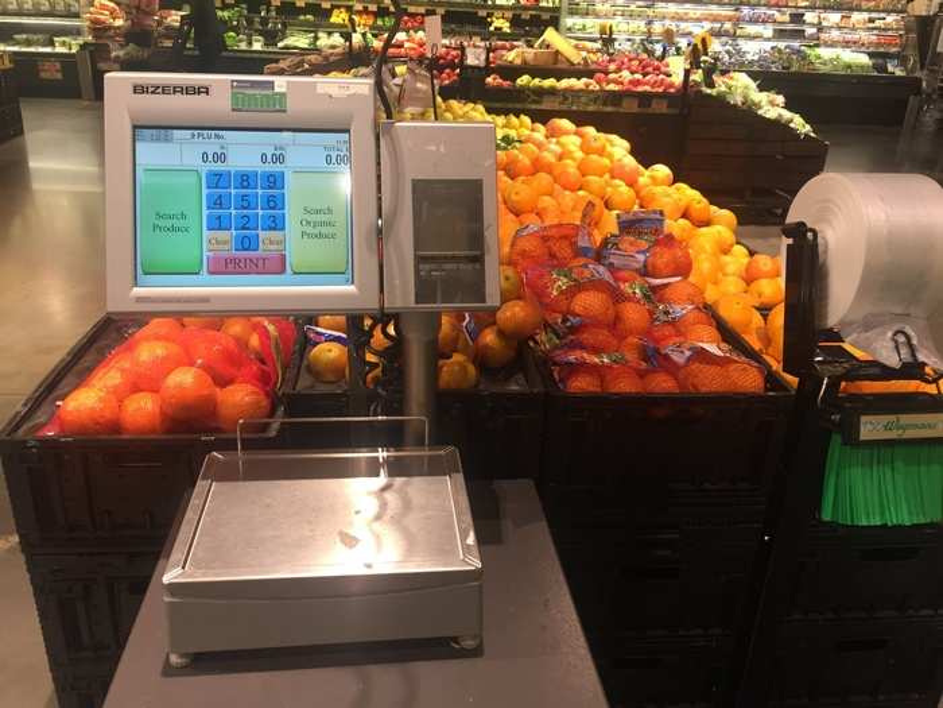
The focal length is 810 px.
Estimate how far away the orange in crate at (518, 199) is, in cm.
283.0
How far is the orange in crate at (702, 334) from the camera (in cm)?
191.5
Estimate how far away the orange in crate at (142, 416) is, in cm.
155.1
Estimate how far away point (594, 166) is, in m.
3.279
